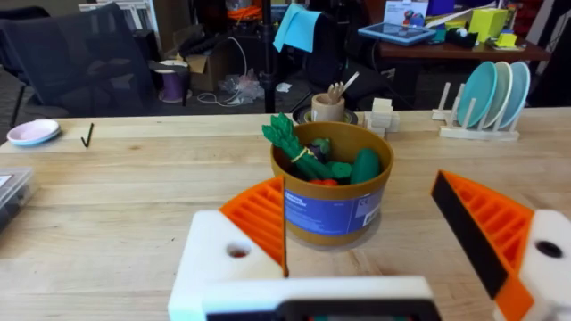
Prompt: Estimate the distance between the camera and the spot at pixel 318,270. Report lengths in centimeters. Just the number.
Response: 43.2

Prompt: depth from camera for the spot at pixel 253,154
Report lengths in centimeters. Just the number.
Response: 65.0

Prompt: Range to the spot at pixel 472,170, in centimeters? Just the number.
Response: 60.2

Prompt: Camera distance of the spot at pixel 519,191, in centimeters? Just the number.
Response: 55.4

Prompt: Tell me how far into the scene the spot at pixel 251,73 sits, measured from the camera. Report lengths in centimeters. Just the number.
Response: 316.1

